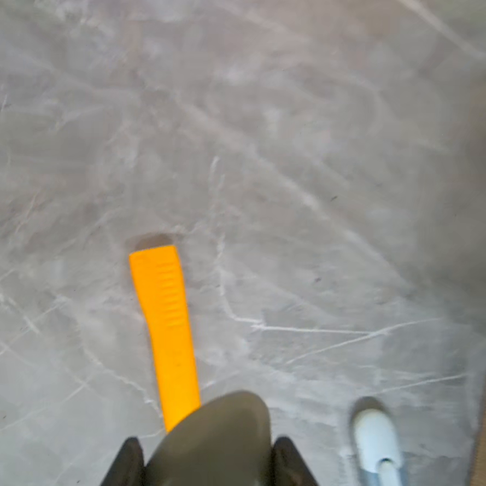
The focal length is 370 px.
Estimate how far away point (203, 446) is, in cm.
8.3
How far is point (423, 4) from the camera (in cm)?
33.2
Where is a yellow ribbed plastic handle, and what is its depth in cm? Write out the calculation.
Position in the image: (154, 264)
Opposite edges: (150, 341), (191, 333)
Apparent span = √((191 − 150)² + (341 − 333)²) = 42 px
Real span ≈ 2.8 cm
Depth = focal length × real span / apparent span = 370 × 2.8 / 42 = 24.7 cm
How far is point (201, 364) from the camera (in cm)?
25.7
